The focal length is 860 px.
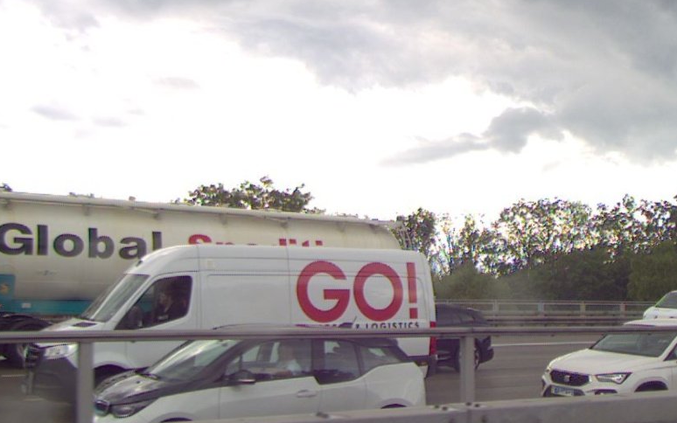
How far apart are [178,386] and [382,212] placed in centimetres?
1558

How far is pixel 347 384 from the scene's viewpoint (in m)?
9.53

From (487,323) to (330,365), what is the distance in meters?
4.87

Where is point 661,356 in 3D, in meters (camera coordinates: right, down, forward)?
(4.85, 2.09, 12.66)

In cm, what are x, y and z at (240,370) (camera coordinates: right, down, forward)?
(-103, 161, 899)

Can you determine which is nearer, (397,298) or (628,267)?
(397,298)

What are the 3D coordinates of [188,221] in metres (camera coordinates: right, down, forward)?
(-3.67, 0.26, 21.28)

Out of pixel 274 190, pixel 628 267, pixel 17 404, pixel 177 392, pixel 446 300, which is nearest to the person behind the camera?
pixel 177 392

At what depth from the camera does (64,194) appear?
20.2 metres

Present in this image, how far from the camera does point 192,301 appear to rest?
1342 centimetres

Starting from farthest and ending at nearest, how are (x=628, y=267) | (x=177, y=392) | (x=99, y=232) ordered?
(x=628, y=267) → (x=99, y=232) → (x=177, y=392)

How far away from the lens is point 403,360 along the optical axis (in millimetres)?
10055

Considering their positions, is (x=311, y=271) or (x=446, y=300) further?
(x=446, y=300)

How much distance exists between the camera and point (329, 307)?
47.2ft

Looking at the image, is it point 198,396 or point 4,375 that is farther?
point 4,375

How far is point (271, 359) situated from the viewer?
9415mm

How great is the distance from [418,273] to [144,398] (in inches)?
301

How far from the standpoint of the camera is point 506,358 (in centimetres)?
2177

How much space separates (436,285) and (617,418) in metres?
11.4

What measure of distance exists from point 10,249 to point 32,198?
1290 millimetres

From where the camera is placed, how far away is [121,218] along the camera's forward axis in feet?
67.3

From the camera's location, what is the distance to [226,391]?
29.0 ft

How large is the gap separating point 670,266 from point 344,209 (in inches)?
2308
